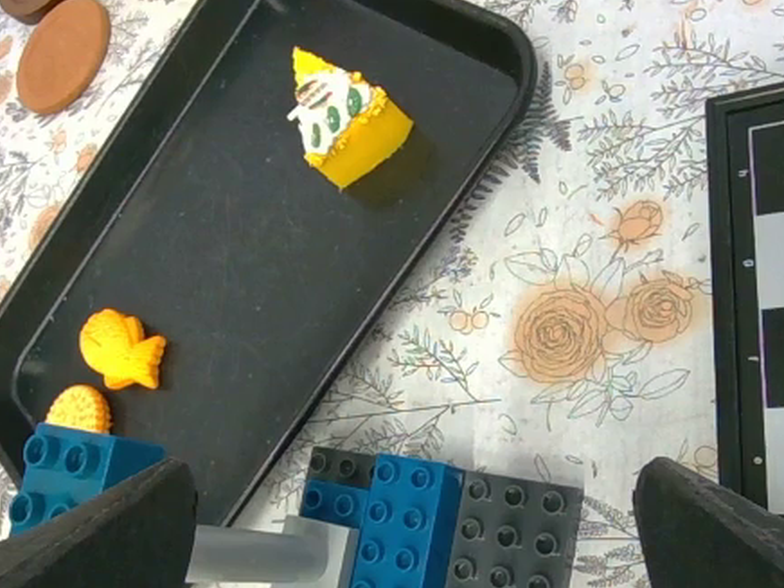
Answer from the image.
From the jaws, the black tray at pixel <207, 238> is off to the left as seen in the photo.
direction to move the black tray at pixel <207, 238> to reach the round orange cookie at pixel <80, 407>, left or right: left
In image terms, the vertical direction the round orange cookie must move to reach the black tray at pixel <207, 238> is up.
